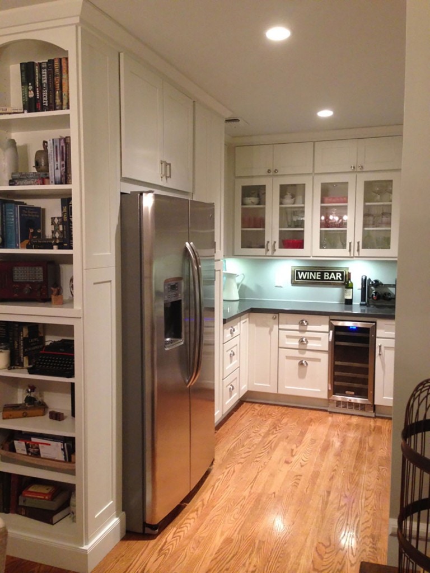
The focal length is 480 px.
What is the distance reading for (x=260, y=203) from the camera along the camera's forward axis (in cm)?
479

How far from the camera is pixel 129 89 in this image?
2.46m

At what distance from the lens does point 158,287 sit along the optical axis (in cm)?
246

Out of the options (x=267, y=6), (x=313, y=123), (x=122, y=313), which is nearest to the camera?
(x=267, y=6)

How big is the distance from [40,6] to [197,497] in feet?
8.93

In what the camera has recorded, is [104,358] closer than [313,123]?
Yes

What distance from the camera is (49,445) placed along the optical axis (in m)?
2.36

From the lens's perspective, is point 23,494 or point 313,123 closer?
point 23,494

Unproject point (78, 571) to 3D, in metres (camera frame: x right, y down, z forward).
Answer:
(-0.63, 1.32, 2.24)

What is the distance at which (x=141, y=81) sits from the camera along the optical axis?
8.43 ft

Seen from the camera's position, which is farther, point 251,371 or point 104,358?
point 251,371

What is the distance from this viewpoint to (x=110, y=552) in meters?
2.40

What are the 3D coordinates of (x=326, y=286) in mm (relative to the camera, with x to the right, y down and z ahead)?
(1133, 3, 4906)

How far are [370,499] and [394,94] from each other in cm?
267

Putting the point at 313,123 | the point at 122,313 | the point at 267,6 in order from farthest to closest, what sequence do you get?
the point at 313,123, the point at 122,313, the point at 267,6

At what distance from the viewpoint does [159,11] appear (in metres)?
2.15

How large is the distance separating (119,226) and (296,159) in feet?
8.76

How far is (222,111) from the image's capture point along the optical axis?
12.1 ft

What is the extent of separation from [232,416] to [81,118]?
302cm

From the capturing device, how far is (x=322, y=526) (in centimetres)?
264

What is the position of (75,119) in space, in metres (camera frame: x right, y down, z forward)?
(-0.61, -0.73, 2.11)

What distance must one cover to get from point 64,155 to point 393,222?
10.3ft

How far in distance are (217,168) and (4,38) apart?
1.81 m
